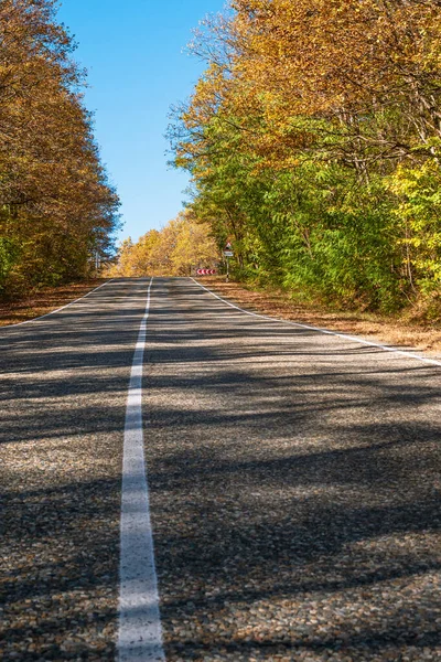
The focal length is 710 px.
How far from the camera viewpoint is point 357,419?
5.80 m

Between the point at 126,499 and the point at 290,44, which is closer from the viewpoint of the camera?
the point at 126,499

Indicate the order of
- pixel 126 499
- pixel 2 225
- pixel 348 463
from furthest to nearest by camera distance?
1. pixel 2 225
2. pixel 348 463
3. pixel 126 499

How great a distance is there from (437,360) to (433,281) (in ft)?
24.6

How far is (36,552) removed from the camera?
9.93 feet

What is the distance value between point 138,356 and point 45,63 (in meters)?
17.3

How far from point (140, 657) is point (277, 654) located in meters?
0.41

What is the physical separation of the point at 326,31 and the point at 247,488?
11.5 m

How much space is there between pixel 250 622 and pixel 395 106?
722 inches

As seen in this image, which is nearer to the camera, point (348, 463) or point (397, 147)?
point (348, 463)

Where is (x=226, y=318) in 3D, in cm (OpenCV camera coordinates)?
(17, -35, 1934)

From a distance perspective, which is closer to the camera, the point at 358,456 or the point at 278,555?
the point at 278,555

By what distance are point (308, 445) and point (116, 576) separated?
7.98 feet

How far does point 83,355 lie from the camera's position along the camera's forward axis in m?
10.7

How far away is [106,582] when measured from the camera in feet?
8.80

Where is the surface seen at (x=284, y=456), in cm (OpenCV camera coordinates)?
(42, 82, 463)

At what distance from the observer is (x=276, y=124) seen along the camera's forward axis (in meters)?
18.2

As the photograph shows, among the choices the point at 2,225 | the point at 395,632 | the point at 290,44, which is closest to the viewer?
the point at 395,632

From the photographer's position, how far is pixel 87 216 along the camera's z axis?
148 feet

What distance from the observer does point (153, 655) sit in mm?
2139

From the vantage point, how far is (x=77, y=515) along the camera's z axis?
3.50 meters

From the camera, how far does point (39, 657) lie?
2145 millimetres

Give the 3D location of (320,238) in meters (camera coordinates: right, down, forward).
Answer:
(3.25, -3.00, 23.05)
